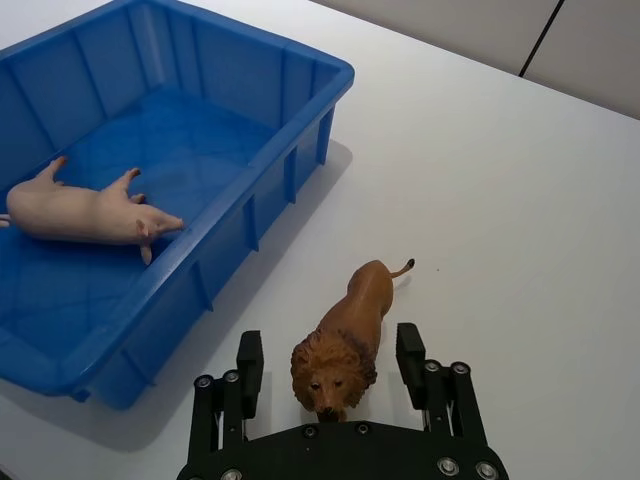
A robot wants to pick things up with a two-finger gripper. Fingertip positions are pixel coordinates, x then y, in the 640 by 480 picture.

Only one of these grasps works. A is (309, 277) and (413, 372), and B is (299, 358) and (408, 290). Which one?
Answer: A

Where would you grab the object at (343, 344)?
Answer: [[302, 323], [396, 370]]

